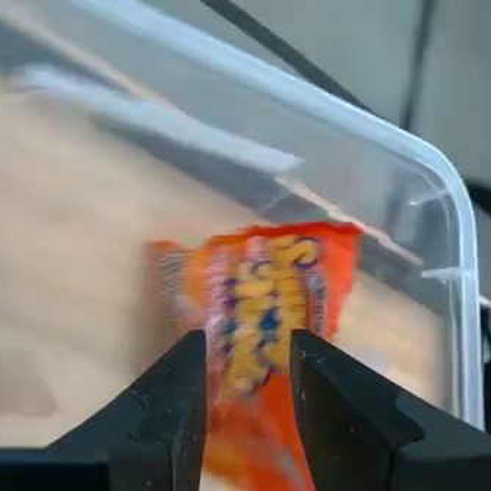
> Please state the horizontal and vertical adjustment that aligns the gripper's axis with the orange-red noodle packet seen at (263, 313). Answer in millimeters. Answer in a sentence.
The in-plane displacement from the gripper axis to the orange-red noodle packet seen at (263, 313) amounts to 17 mm to the right and 50 mm down.
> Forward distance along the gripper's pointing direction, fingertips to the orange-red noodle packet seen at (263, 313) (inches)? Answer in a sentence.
Along the tool axis, the orange-red noodle packet seen at (263, 313) sits beyond the tool tip by 4.7 in.
